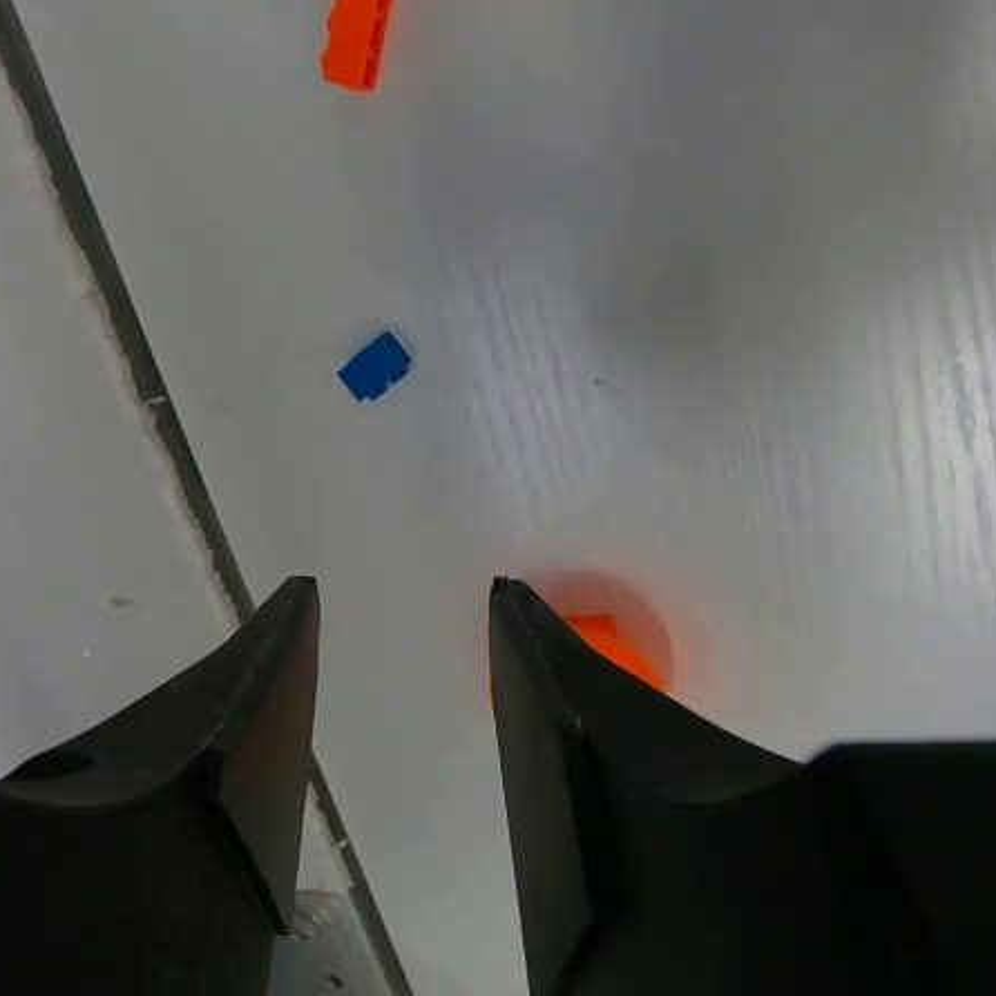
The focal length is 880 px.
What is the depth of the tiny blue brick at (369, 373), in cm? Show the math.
Physical size ≈ 1.9 cm
Opposite edges: (348, 391), (405, 344)
Size in pixels = sqrt((405 - 348)^2 + (391 - 344)^2) = 74 px
Distance from the camera = focal length * physical size / size in pixels = 880 * 1.9 / 74 = 22.6 cm
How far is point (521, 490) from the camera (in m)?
0.224
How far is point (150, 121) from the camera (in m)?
0.225
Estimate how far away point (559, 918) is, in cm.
8.6
